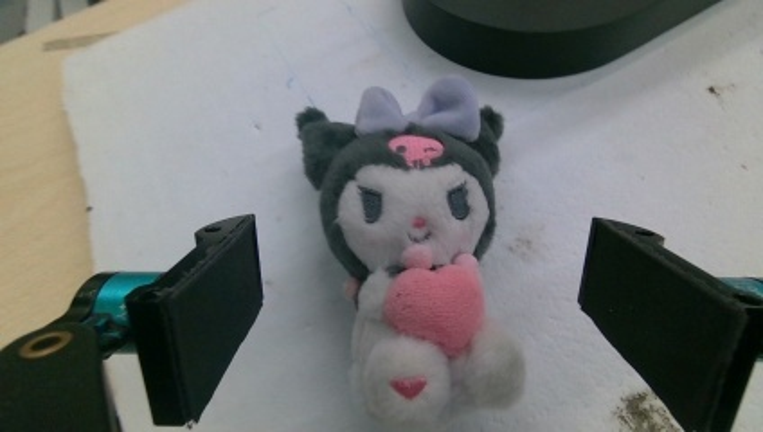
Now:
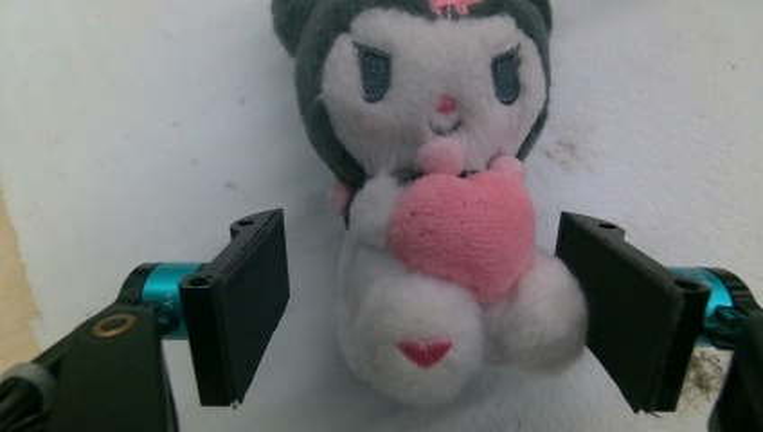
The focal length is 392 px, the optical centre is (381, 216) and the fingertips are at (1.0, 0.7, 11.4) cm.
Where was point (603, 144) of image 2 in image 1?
[552, 239]
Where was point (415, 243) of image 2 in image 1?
[400, 314]
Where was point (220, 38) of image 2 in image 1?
[263, 174]
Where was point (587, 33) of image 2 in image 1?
[533, 158]
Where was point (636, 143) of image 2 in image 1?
[577, 237]
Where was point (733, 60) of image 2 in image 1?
[642, 172]
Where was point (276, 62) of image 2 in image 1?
[303, 189]
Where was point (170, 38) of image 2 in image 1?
[226, 175]
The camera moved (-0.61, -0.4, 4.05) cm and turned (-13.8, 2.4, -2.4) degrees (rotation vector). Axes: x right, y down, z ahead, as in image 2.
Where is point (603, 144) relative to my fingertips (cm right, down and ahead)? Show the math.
Match in image 1: (552, 239)
Lens distortion: small
With the camera's turn undone = (552, 239) rotated by (13.8, -2.4, 2.4) degrees = (536, 151)
Shift in x = 536 − 603 = -67 px
Pixels from centre = 536 − 381 = 155 px
Depth = (focal length × move right − pixels from centre × move ahead) / shift = (392 × (-0.61) − 155 × 4.05) / (-67) = (-239.12 − 627.75) / (-67) = -866.87 / (-67) = 12.9 cm
Right of the camera = (x − centre x) × depth / focal length = (603 − 381) × 12.9 / 392 = 7.3 cm
Down from the camera = (y − centre y) × depth / focal length = (144 − 216) × 12.9 / 392 = -2.4 cm
Offset = (right, down, depth) − fingertips = (7.3, -2.4, 12.9) − (1.0, 0.7, 11.4) = (6.3, -3.1, 1.5) cm
Between the fingers? no
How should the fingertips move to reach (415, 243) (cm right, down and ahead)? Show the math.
Match in image 1: (400, 314)
Lens distortion: small
With the camera's turn undone = (400, 314) rotated by (13.8, -2.4, 2.4) degrees = (381, 218)
Shift in x = 381 − 415 = -34 px
Pixels from centre = 381 − 381 = 0 px
Depth = (focal length × move right − pixels from centre × move ahead) / shift = (392 × (-0.61) − 0 × 4.05) / (-34) = (-239.12 − 0) / (-34) = -239.12 / (-34) = 7.0 cm
Right of the camera = (x − centre x) × depth / focal length = (415 − 381) × 7.0 / 392 = 0.6 cm
Down from the camera = (y − centre y) × depth / focal length = (243 − 216) × 7.0 / 392 = 0.5 cm
Offset = (right, down, depth) − fingertips = (0.6, 0.5, 7.0) − (1.0, 0.7, 11.4) = (-0.4, -0.2, -4.4) cm
Between the fingers? maybe
